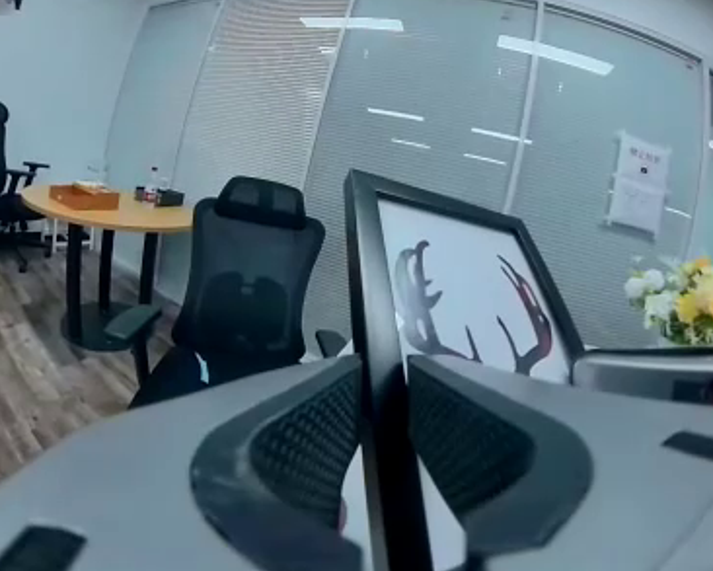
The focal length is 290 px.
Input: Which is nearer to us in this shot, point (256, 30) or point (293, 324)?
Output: Point (293, 324) is closer to the camera.
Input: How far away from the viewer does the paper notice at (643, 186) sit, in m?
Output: Depth: 1.05 meters.
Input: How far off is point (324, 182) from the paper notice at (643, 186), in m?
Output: Best guess: 1.74 meters.
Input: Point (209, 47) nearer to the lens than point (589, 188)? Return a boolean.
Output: false
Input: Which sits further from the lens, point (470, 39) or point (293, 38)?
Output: I think point (293, 38).
